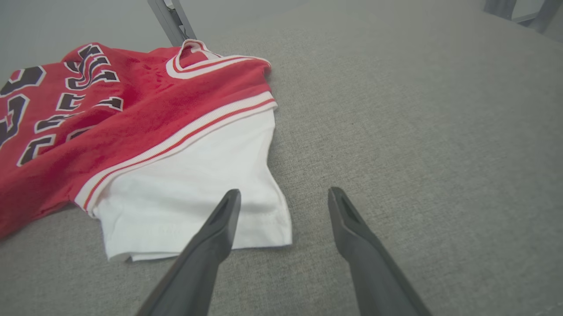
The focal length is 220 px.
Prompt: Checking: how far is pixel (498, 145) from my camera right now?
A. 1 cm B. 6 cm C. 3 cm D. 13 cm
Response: D. 13 cm

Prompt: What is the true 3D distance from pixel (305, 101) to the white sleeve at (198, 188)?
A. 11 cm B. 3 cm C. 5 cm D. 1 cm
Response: A. 11 cm

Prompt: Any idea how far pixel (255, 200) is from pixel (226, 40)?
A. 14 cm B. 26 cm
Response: B. 26 cm

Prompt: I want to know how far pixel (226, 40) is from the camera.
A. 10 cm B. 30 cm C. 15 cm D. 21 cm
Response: B. 30 cm

